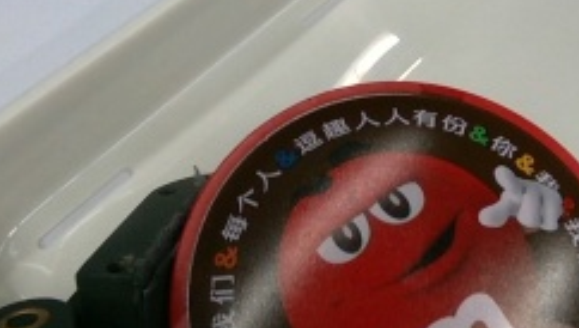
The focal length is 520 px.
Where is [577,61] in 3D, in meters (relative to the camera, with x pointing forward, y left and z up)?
(0.184, -0.107, 0.038)

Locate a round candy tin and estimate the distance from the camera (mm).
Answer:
(410, 278), 69 mm

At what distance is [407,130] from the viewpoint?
7.6 cm

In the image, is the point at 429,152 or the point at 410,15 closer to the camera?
the point at 429,152

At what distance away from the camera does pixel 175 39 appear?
0.168m

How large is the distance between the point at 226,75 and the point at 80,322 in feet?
0.422

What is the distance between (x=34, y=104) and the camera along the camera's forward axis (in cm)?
14.7

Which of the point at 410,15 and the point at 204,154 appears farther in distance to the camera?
the point at 410,15

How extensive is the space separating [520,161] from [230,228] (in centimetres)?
4.3

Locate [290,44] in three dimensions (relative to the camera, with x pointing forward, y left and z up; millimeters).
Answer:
(194, -1, 44)

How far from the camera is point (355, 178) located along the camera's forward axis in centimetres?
7.4

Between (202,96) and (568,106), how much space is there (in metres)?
0.130

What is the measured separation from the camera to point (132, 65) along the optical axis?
0.162 metres

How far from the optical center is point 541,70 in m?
0.183

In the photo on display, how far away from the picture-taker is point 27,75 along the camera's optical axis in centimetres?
19.7

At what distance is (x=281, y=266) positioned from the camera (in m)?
0.071

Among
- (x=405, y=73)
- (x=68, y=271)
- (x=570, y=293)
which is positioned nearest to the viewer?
(x=570, y=293)

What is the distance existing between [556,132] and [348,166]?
12.9 cm
